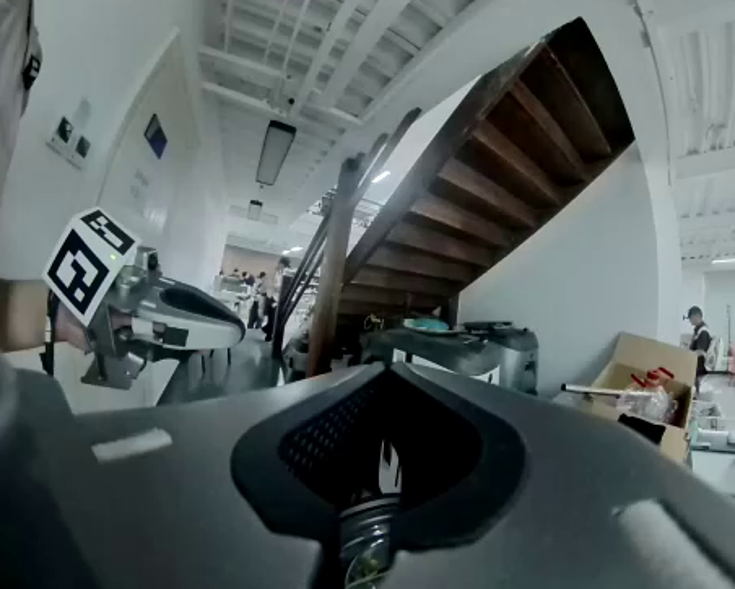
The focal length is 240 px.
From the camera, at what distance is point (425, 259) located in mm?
1995

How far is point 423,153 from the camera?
1.18m

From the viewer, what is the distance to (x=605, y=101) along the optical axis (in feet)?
2.50

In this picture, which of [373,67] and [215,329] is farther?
[373,67]

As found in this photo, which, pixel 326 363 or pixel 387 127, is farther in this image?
pixel 326 363

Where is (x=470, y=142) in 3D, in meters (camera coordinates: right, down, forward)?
(0.515, -0.753, 1.009)

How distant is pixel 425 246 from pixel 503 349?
86.7 cm

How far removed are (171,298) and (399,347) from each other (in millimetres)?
1025

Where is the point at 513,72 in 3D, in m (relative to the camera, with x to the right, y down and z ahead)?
(0.605, -0.914, 0.657)

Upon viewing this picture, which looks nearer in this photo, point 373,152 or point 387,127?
point 387,127

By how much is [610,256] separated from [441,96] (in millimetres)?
1583

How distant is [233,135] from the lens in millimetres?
2094

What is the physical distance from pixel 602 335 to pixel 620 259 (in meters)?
0.55

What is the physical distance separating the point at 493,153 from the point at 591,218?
1.04 metres

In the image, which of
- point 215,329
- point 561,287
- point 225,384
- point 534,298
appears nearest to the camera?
point 215,329

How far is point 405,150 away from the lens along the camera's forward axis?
143.8cm

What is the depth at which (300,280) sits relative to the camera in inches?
122.82

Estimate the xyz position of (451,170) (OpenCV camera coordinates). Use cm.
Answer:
(45.3, -67.0, 116.9)

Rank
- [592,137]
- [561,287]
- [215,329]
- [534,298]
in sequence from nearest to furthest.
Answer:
[215,329]
[592,137]
[561,287]
[534,298]

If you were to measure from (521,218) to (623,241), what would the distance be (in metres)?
0.78

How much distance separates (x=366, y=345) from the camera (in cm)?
133.4

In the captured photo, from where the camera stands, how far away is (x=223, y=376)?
292.5 cm

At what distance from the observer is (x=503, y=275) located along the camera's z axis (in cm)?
200.5
